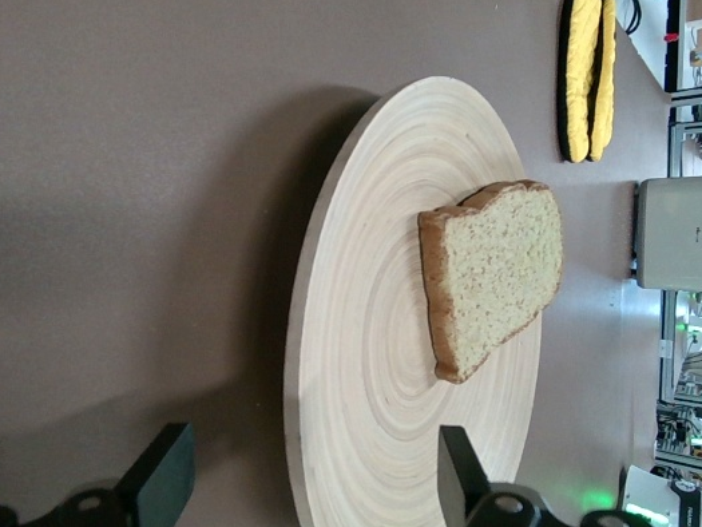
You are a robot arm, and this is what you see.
Is the plate near <369, 383> further away from the camera than the spot at pixel <54, 92>? (yes/no)
Answer:
yes
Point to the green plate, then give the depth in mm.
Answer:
This image doesn't seem to have a green plate in it.
farther from camera: the spot at pixel <165, 216> or the can?
Answer:
I can't tell, because I don't see any can.
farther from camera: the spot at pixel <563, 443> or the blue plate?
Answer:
There isn't a blue plate in this view.
